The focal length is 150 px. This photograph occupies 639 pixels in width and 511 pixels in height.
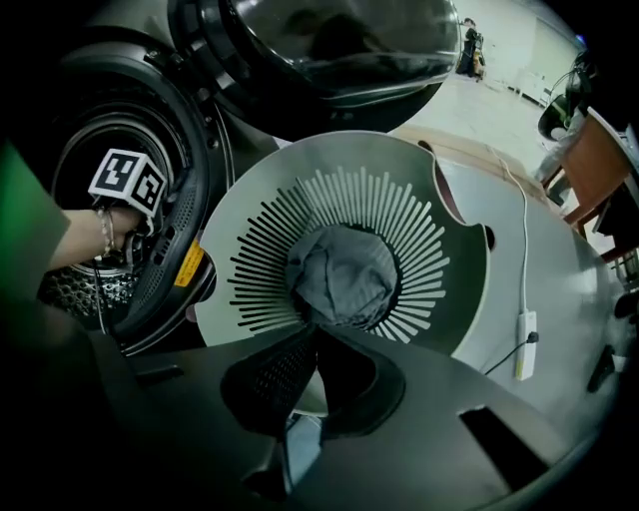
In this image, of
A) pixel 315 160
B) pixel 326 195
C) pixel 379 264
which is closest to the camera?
pixel 315 160

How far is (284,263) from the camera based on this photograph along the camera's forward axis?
0.362 m

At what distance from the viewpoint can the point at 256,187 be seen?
236 mm

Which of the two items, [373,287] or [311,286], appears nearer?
[373,287]

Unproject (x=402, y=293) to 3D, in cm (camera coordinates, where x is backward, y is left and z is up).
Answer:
(-29.5, -18.1, -9.0)

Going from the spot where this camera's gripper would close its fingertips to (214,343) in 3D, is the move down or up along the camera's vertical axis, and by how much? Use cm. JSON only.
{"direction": "down", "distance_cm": 5.7}

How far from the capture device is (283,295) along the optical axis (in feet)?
1.123

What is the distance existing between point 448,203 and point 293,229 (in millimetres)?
309

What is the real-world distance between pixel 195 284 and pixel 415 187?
400 mm

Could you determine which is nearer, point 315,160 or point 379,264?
point 315,160

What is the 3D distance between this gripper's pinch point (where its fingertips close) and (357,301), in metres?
0.150

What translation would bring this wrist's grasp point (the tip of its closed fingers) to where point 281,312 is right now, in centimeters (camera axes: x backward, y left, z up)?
(-19.9, 7.5, -7.7)

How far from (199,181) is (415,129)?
1.205m

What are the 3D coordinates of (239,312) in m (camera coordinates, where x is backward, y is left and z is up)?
(-0.220, 0.130, -0.099)

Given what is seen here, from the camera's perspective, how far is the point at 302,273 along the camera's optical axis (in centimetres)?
30.3

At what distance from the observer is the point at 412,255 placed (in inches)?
9.99

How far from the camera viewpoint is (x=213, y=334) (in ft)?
0.500

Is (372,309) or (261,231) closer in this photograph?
(372,309)

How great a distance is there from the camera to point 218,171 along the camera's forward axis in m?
0.209

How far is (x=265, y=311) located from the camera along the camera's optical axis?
10.61 inches

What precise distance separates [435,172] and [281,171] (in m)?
0.228

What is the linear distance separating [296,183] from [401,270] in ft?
0.971

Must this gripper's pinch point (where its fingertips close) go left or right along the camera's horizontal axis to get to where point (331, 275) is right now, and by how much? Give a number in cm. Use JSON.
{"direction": "right", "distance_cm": 2.9}

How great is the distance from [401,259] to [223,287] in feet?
1.176

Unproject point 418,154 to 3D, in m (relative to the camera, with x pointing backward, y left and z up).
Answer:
(-0.139, -0.117, 0.115)

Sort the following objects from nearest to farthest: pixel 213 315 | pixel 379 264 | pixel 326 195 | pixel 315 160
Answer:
1. pixel 213 315
2. pixel 315 160
3. pixel 379 264
4. pixel 326 195

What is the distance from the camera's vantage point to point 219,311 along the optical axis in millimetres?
189
